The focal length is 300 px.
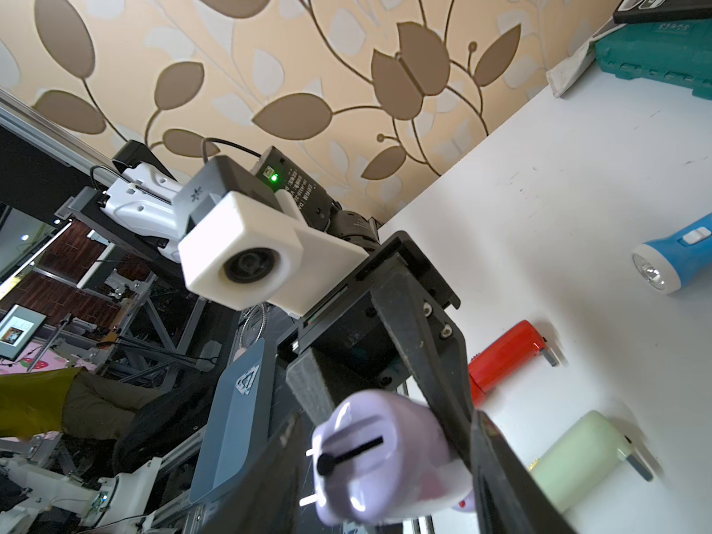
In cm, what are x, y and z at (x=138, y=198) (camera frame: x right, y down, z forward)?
(-22.2, -6.6, 33.4)

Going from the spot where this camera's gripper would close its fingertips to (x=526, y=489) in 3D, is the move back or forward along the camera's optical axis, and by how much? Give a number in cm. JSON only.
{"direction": "back", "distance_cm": 3.2}

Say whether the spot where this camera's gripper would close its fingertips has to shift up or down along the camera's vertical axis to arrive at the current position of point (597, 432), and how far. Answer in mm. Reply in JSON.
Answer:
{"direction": "down", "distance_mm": 79}

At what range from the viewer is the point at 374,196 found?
0.701m

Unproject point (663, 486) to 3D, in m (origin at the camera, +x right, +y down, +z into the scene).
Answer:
(0.237, 0.158, 0.208)

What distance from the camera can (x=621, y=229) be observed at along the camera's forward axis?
312mm

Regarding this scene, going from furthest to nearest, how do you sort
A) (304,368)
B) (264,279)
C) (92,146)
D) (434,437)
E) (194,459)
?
(194,459), (92,146), (304,368), (264,279), (434,437)

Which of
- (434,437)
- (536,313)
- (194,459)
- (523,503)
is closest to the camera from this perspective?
(523,503)

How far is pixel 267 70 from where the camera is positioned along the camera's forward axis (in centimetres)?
53.1

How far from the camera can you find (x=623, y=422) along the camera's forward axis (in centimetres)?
24.1

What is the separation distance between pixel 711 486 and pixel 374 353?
265 millimetres

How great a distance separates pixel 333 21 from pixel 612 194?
48.3 centimetres

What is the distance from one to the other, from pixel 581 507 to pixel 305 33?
66.8 cm

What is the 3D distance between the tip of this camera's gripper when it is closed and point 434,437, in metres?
0.021

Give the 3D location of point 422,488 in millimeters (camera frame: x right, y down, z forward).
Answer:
(22, 68, 97)

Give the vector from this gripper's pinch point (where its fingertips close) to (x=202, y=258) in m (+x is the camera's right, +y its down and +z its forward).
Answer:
(-0.068, -0.052, 0.024)

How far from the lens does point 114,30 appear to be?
491 mm

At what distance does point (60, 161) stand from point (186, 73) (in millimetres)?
329

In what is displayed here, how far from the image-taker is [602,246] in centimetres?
31.8

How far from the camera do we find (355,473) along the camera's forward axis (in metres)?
0.098

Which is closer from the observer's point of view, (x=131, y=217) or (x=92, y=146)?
(x=131, y=217)

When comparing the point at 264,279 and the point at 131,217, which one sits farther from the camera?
the point at 131,217

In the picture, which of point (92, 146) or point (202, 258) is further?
point (92, 146)

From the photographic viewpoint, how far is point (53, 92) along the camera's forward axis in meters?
0.546

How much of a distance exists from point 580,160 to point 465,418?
43.7cm

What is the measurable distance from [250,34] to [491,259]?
1.666 ft

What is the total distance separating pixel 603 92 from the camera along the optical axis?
1.368 ft
